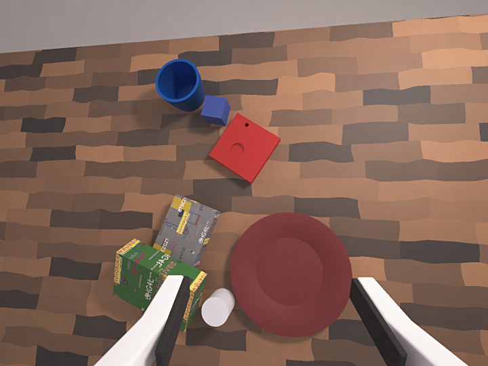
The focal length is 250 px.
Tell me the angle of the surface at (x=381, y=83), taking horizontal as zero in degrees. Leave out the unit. 0
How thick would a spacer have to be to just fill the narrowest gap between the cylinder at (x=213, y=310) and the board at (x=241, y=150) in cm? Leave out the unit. 16
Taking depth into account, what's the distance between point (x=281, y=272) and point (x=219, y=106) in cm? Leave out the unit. 26
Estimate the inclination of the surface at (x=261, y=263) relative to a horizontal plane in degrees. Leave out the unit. 0
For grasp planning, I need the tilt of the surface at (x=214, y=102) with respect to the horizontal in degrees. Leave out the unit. 0
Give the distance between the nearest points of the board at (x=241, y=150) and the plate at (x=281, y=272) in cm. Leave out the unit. 5
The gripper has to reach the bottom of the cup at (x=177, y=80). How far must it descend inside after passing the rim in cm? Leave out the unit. 5
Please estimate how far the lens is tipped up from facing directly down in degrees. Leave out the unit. 12
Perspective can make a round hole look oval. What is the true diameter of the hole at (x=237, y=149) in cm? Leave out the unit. 2
